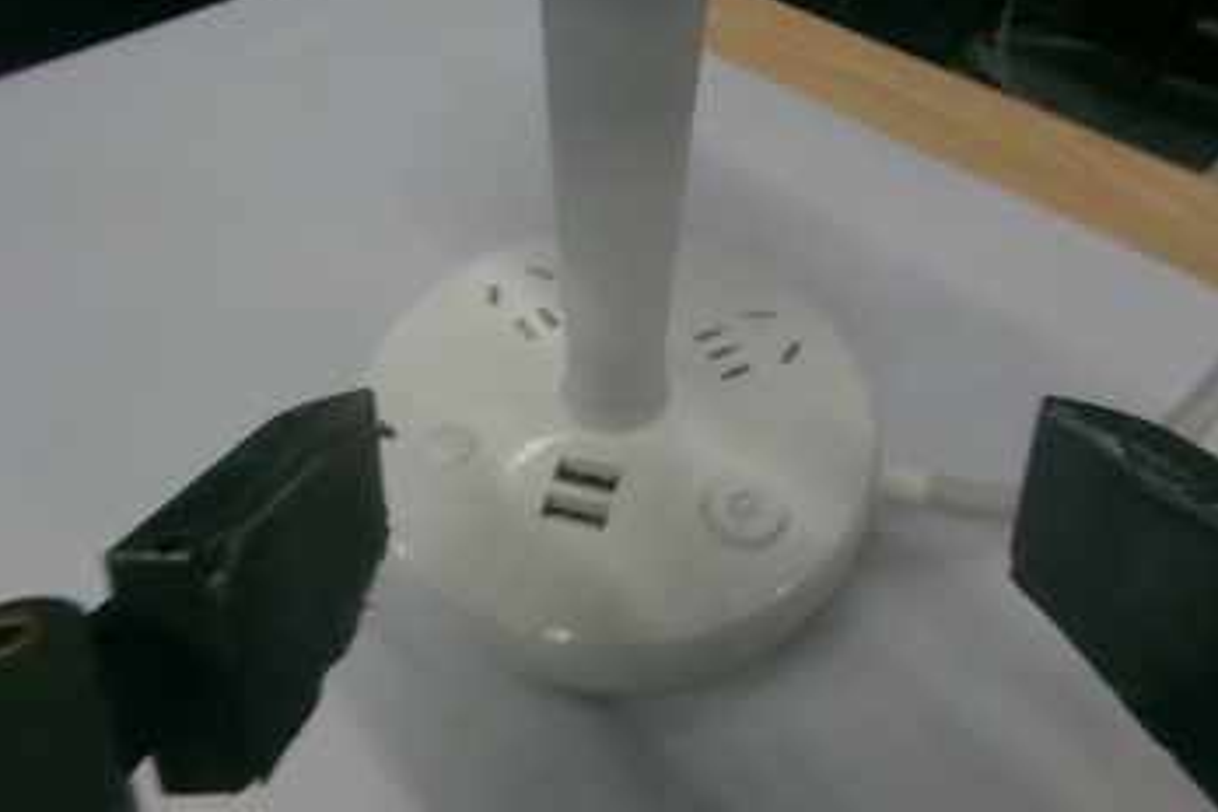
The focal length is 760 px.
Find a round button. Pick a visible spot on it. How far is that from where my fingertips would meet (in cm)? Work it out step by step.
Where the fingertips would meet: pixel (682, 435), depth: about 11.2 cm
Round button: pixel (743, 505), depth: about 15.1 cm
Forward = object depth - fingertip depth = 15.1 - 11.2 = 3.9 cm
Right of the fingertips: about 1.5 cm
Down from the fingertips: about 1.6 cm
Total distance = sqrt(forward^2 + right^2 + down^2) = sqrt(3.9^2 + 1.5^2 + 1.6^2) = 4.5 cm
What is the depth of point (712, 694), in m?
0.158
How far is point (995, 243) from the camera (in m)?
0.249
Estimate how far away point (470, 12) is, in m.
0.341
